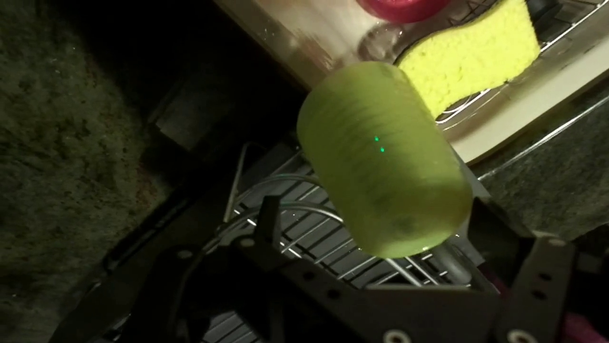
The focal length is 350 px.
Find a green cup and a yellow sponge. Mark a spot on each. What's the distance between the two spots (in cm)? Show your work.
Green cup: pixel (386, 162), depth ≈ 15.3 cm
Yellow sponge: pixel (471, 57), depth ≈ 31.2 cm
Offset in the image plane ≈ 14.9 cm
Depth offset = 31.2 - 15.3 = 15.9 cm
Straight-line distance = √(offset in the image plane² + depth offset²) = √(14.9² + 15.9²) = 21.8 cm
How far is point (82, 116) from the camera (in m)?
0.279
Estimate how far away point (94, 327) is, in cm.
24.7
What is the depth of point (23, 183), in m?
0.313
